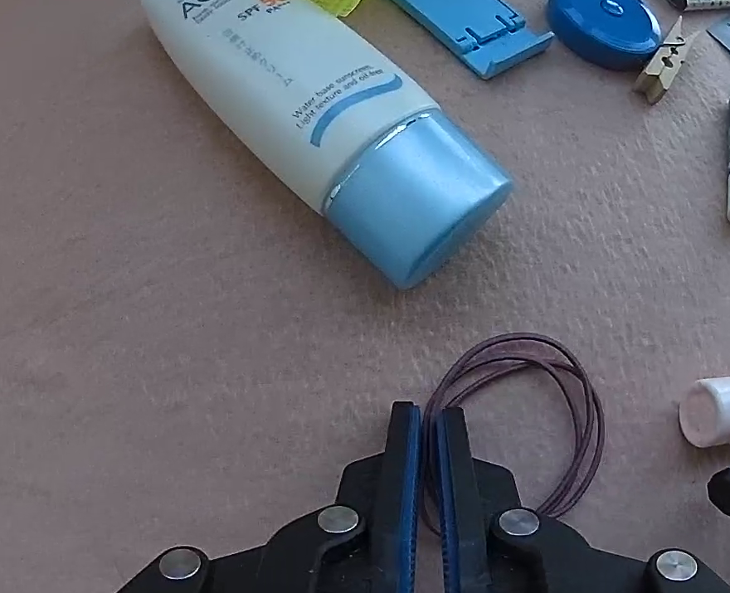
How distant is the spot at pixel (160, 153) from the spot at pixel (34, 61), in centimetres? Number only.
8.5
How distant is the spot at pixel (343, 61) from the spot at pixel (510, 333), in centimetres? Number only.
8.7
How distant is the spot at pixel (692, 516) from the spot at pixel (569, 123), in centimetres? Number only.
13.7
